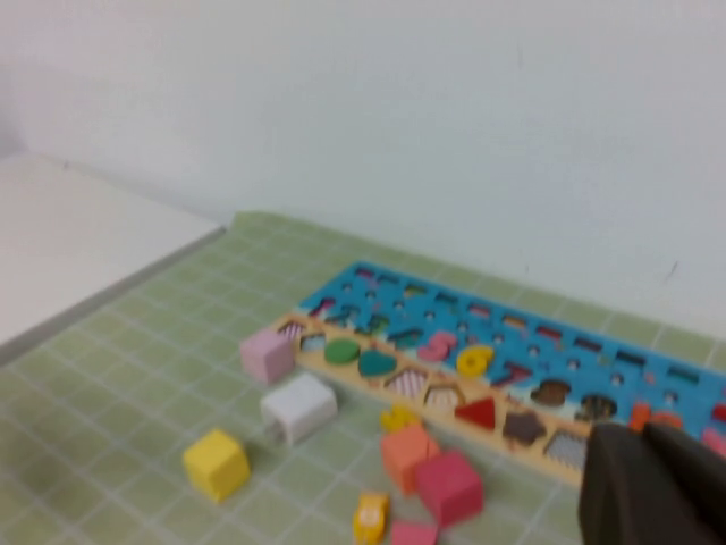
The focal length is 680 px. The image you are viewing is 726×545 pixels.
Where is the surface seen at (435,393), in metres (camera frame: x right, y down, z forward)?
(0.072, 0.100, 0.612)

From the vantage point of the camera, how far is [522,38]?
62.2 cm

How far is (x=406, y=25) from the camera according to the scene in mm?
691

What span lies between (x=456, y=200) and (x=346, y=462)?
34.0 cm

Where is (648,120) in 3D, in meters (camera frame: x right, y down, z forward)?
(0.253, -0.139, 0.595)

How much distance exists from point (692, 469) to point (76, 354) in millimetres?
700

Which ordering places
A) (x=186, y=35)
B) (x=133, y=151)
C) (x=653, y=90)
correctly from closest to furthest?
1. (x=653, y=90)
2. (x=186, y=35)
3. (x=133, y=151)

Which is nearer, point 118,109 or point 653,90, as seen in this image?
point 653,90

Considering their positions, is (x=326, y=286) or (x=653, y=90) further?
(x=326, y=286)

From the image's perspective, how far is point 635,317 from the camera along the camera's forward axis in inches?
27.04

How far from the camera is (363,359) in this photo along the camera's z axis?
2.155ft

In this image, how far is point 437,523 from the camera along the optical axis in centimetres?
49.7

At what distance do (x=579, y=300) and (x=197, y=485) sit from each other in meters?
0.42

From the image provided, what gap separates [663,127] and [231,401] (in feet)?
1.47

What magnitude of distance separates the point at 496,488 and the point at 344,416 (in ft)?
0.47

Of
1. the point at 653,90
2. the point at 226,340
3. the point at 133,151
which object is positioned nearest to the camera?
the point at 653,90

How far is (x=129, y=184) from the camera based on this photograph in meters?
1.17

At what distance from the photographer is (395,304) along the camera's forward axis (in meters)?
0.73

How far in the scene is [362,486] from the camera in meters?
0.54

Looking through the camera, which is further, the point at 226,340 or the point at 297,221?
the point at 297,221

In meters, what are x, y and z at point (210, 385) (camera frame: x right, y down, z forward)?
(-0.136, 0.098, 0.650)

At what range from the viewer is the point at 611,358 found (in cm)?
63.4

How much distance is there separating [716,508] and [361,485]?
0.47 m
